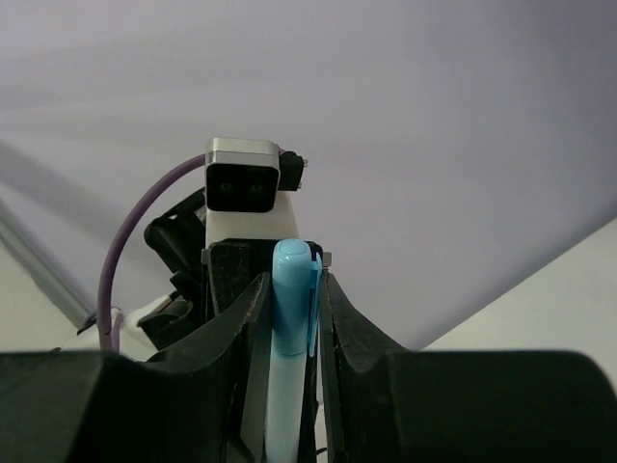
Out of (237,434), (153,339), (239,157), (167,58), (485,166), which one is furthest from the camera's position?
(485,166)

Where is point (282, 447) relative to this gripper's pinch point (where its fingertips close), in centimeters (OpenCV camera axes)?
(-0.7, 7.2, 1.4)

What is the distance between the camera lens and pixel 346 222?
2.208ft

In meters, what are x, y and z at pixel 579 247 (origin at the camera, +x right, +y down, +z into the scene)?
(0.446, 0.021, 0.623)

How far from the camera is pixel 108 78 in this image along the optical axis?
1.950 ft

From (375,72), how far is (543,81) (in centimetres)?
26.8

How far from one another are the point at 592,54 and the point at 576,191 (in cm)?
21.5

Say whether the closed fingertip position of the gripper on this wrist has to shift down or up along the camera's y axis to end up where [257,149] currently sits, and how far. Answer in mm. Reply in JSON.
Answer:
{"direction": "up", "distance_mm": 68}

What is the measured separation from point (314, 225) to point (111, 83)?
15.73 inches

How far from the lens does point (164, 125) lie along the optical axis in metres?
0.614

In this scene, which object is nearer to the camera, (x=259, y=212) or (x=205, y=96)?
(x=259, y=212)

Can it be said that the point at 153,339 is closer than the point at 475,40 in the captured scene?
Yes

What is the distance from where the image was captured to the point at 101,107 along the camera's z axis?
60.7 centimetres

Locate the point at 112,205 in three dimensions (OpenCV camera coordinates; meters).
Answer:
(-0.343, -0.049, 0.656)

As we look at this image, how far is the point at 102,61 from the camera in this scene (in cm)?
58.6

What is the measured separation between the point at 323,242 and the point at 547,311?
0.362m

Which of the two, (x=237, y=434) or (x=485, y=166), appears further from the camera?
(x=485, y=166)

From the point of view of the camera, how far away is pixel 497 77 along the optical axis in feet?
1.991

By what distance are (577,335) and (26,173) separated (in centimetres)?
87.5

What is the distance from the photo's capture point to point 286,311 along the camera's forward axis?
140mm

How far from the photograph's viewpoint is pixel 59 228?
66.4cm

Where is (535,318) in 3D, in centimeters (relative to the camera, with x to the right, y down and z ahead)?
(33.3, 12.5, 55.9)

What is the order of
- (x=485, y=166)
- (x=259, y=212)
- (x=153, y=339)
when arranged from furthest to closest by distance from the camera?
(x=485, y=166), (x=153, y=339), (x=259, y=212)

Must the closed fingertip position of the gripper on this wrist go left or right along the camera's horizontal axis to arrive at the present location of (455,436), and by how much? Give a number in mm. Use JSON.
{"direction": "right", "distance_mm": 17}

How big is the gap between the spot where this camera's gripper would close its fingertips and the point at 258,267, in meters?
0.073

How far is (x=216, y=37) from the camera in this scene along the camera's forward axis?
1.915 ft

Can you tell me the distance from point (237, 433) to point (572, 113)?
2.394 ft
